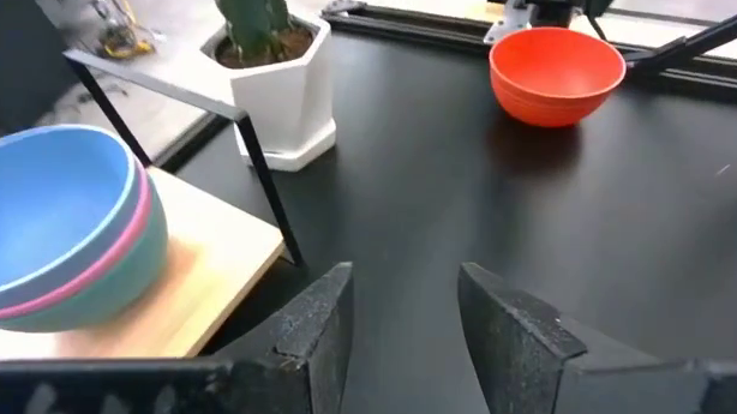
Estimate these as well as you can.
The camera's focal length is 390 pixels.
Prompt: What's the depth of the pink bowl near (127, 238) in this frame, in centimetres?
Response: approx. 26.4 centimetres

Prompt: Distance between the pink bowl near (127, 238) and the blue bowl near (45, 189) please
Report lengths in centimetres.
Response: approx. 12.0 centimetres

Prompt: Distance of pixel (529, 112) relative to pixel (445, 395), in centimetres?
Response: approx. 33.2 centimetres

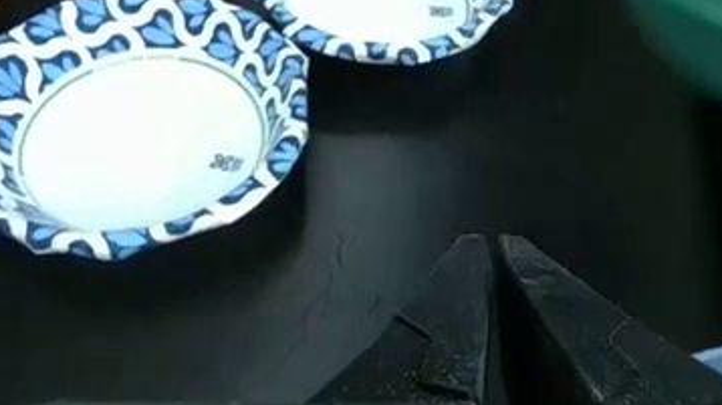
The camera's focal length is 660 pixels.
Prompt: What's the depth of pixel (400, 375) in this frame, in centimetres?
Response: approx. 6.3 centimetres

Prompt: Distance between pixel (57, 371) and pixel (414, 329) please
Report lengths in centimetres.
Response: approx. 29.2 centimetres

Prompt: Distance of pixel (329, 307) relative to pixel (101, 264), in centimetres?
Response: approx. 11.8 centimetres

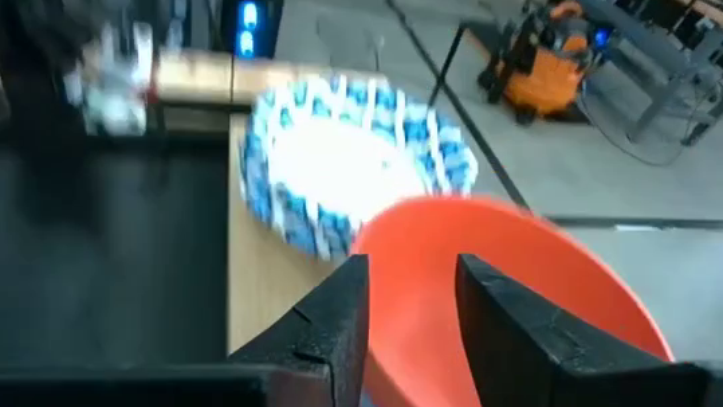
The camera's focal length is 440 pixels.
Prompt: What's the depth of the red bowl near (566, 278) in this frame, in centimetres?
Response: approx. 22.0 centimetres

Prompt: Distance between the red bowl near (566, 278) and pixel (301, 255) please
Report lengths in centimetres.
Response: approx. 18.3 centimetres

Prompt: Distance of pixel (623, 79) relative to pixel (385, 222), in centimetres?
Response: approx. 342.7 centimetres

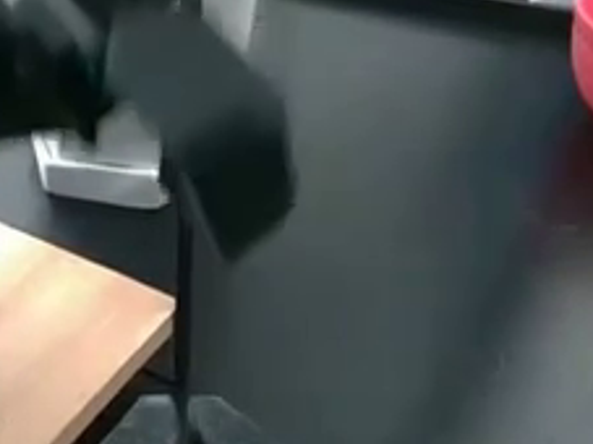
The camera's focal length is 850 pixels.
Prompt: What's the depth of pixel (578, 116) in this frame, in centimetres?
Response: approx. 60.8 centimetres

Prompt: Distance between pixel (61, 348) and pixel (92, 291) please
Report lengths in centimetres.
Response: approx. 3.6 centimetres

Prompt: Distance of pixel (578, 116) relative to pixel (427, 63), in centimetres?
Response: approx. 10.9 centimetres

